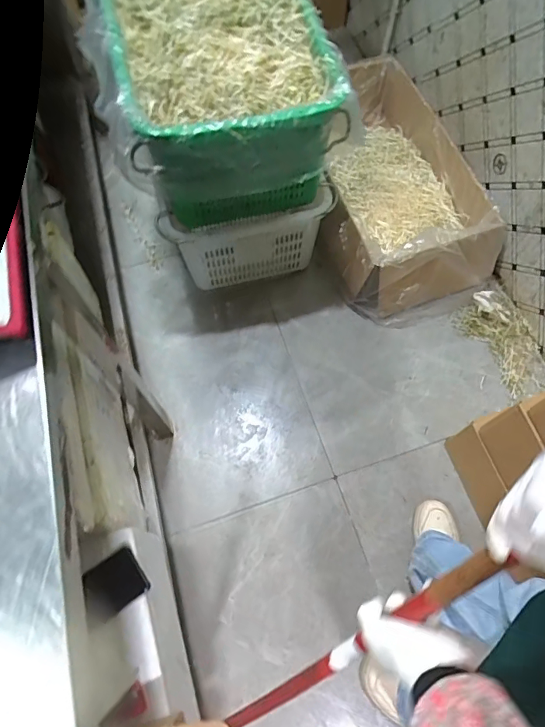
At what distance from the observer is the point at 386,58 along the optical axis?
144.2 centimetres

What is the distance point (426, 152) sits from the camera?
1494mm

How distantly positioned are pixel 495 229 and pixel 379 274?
1.176 feet

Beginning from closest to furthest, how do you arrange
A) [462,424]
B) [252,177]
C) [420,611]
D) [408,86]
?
[420,611]
[252,177]
[462,424]
[408,86]

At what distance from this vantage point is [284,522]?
114.4 centimetres

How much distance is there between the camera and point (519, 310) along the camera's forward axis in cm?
138.9

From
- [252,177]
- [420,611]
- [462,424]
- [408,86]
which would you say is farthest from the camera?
[408,86]

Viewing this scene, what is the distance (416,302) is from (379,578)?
0.751 meters

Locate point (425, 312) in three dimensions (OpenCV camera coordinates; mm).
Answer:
(459, -153, 1354)

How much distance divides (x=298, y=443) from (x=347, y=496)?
18.5cm

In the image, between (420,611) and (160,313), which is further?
(160,313)

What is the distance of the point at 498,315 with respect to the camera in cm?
137.0

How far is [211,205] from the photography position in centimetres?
108.1

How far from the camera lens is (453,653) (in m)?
0.392

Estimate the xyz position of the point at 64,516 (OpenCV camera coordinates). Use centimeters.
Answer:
(-17.0, 12.6, 38.8)

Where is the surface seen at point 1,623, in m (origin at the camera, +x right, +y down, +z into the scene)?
(-0.200, 0.193, 0.351)

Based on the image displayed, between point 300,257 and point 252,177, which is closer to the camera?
point 252,177

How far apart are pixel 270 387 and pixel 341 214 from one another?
0.511 metres

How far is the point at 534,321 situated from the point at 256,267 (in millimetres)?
846

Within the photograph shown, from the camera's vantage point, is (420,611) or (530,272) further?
(530,272)

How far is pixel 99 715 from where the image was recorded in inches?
24.18

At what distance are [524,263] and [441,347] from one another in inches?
13.49

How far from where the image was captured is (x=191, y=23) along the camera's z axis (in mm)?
952
